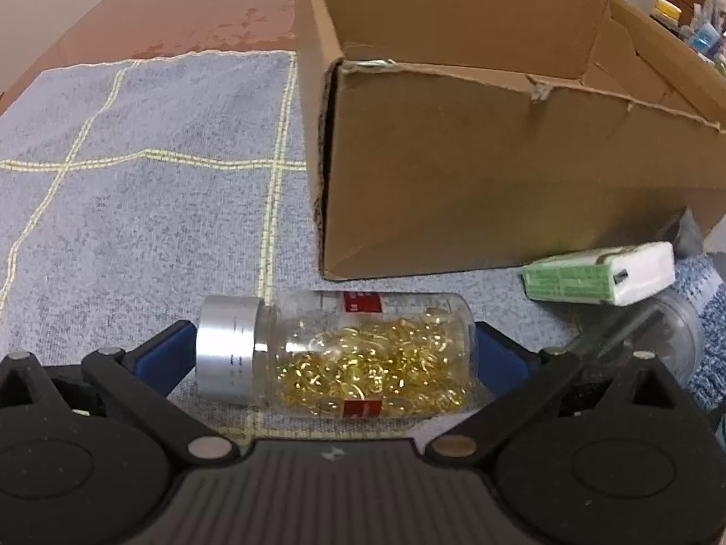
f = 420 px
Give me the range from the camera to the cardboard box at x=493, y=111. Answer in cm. Roughly 12 centimeters.
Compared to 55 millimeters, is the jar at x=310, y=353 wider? no
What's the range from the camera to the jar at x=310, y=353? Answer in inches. Maybe 5 inches.
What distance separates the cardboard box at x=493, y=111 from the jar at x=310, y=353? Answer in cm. They're about 9 centimeters apart.
